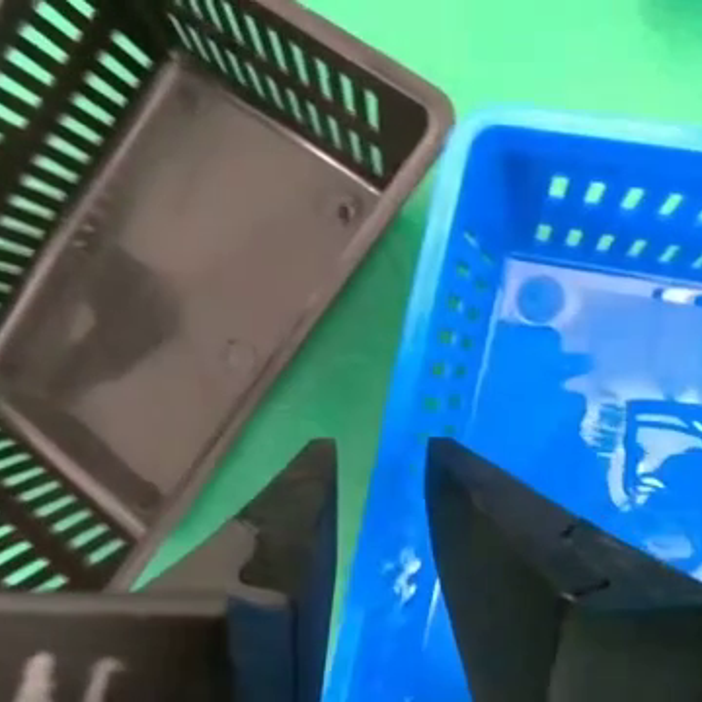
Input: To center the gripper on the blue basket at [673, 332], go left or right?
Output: right
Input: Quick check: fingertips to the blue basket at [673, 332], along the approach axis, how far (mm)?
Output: 54
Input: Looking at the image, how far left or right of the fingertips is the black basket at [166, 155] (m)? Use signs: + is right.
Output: -0.06
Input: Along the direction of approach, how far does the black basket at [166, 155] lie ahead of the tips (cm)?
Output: 12
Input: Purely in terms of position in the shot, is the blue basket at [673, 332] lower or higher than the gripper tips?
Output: higher
